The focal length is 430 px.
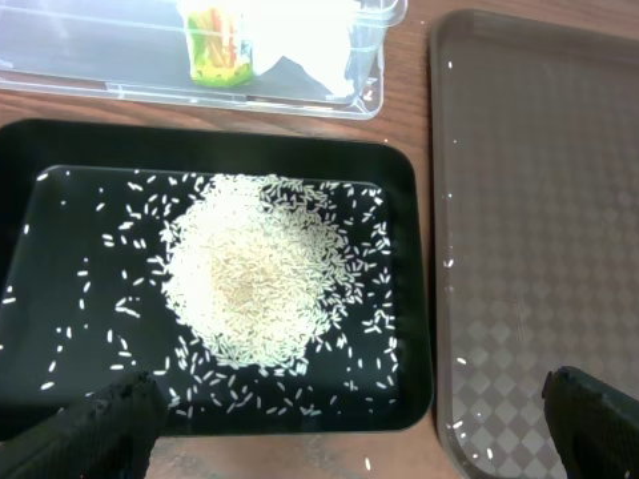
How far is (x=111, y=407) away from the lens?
83mm

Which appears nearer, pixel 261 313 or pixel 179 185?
pixel 261 313

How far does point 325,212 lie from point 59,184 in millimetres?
184

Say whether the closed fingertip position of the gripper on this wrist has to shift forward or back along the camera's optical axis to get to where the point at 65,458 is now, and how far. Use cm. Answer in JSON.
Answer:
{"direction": "back", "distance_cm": 2.4}

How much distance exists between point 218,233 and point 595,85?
37.7 cm

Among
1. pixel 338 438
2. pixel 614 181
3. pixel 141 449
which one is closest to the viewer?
pixel 141 449

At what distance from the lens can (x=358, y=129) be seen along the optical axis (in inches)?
13.87

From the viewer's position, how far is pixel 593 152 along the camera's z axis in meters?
0.366

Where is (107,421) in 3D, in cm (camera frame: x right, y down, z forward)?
(-3.9, 3.4, 8.2)

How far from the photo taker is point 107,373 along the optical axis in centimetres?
26.5

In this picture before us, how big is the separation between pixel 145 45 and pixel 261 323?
20.4 centimetres

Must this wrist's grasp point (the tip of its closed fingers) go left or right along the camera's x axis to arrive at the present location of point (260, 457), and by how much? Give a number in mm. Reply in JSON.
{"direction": "left", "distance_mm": 40}

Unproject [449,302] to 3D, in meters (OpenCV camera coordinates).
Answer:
(0.093, 0.045, 0.302)

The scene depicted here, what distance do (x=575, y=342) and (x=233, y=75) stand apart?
0.319 metres

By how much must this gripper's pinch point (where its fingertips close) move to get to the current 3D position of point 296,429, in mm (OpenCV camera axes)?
(-19, 78, 160)

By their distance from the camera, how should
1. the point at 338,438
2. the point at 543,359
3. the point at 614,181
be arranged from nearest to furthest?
the point at 338,438 → the point at 543,359 → the point at 614,181

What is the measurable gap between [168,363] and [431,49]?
331 mm

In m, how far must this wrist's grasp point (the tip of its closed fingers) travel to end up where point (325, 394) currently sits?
0.188

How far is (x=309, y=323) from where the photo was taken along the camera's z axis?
287 millimetres

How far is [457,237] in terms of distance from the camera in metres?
0.321

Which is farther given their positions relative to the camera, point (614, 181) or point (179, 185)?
point (614, 181)

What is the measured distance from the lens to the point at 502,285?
0.310m

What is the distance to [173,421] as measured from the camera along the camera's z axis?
0.258m

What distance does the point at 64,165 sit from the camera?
12.28 inches

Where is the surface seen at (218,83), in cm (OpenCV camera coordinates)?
(-7.5, -11.8, 33.3)

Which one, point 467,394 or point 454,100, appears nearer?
point 467,394

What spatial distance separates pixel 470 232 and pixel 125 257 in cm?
24.5
